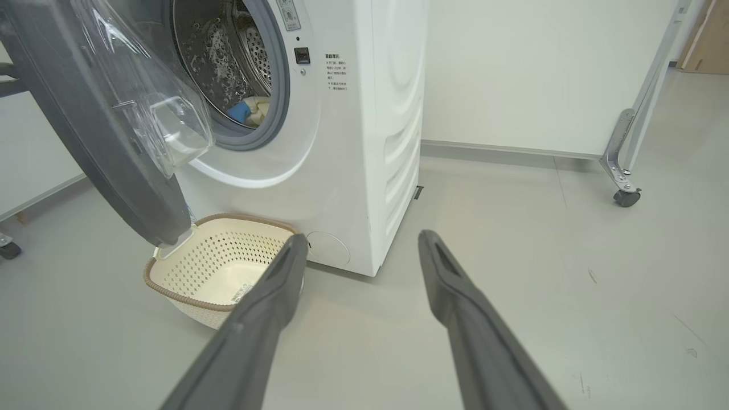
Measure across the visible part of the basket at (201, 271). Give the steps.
Physical size: about 23.9 cm
Edges: (175, 305), (244, 215)
Apparent size = sqrt((244 - 175)^2 + (305 - 215)^2) = 113 px
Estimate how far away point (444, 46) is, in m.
0.89
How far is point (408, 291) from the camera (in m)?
0.62
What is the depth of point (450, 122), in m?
1.02
